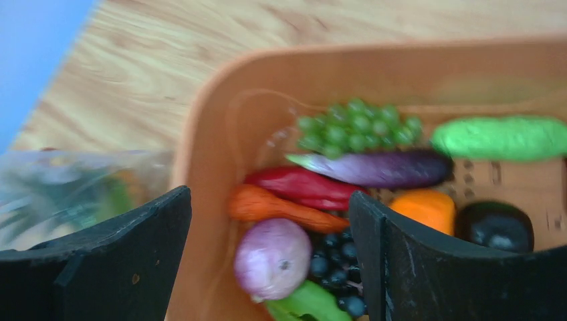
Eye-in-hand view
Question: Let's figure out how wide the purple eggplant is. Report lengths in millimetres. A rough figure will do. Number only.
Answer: 34

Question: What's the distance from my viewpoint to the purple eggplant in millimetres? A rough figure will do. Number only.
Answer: 289

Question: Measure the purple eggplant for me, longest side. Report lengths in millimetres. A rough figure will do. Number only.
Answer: 135

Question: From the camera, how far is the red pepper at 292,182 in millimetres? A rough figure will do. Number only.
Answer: 312

